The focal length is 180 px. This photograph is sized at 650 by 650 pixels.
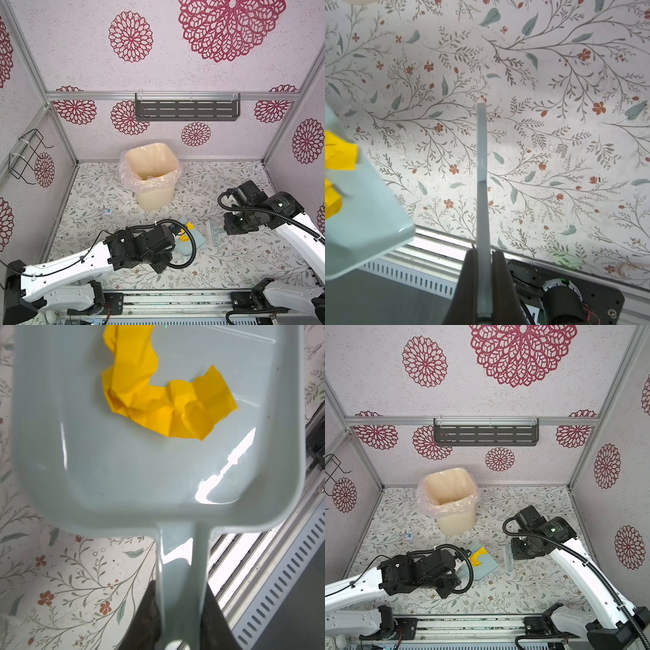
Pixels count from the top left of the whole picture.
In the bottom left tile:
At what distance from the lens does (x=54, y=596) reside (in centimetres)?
25.7

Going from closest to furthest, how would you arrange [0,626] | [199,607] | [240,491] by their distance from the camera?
[199,607], [240,491], [0,626]

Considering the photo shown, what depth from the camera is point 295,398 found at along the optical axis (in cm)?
8.4

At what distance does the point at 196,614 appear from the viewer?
73mm

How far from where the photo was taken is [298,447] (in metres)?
0.079

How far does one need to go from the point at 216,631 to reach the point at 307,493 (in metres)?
0.304

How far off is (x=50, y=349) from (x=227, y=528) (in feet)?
0.341

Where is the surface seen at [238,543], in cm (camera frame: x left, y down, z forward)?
(-11.6, 8.0, 26.9)

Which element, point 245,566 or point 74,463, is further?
point 245,566

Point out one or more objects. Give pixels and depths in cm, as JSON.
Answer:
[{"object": "pale blue plastic dustpan", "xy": [130, 482], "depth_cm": 9.1}]

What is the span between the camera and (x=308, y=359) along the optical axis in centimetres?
29.0

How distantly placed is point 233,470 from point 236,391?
0.040 m

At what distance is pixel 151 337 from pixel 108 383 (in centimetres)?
3.1

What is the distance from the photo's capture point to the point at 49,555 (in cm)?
26.0

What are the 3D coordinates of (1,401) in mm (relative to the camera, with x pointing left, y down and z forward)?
(219, -112, 271)

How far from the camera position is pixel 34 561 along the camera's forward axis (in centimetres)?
25.9

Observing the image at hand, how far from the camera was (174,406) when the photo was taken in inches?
3.59

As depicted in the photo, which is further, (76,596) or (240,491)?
(76,596)
